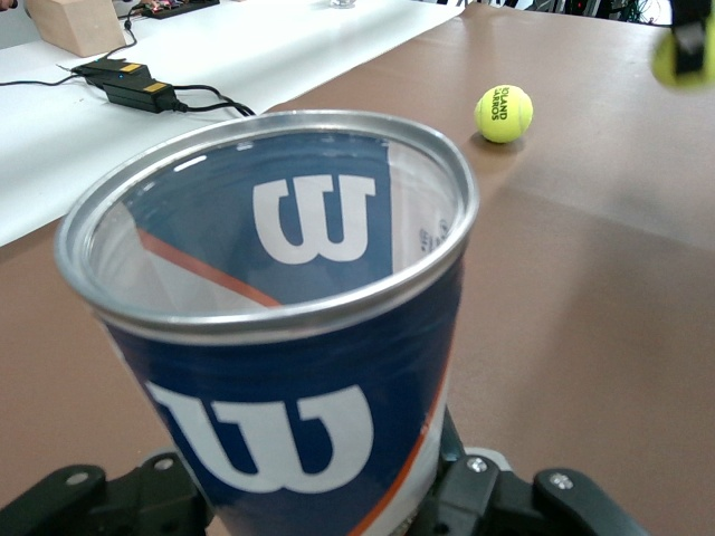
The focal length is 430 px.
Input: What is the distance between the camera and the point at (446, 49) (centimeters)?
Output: 81.5 centimeters.
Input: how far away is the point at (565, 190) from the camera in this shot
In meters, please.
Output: 0.459 meters.
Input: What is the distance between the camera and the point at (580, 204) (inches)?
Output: 17.3 inches.
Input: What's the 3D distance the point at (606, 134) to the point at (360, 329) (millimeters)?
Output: 606 millimeters.
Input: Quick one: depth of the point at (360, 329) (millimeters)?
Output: 71 millimeters.
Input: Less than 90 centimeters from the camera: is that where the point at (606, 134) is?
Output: Yes.
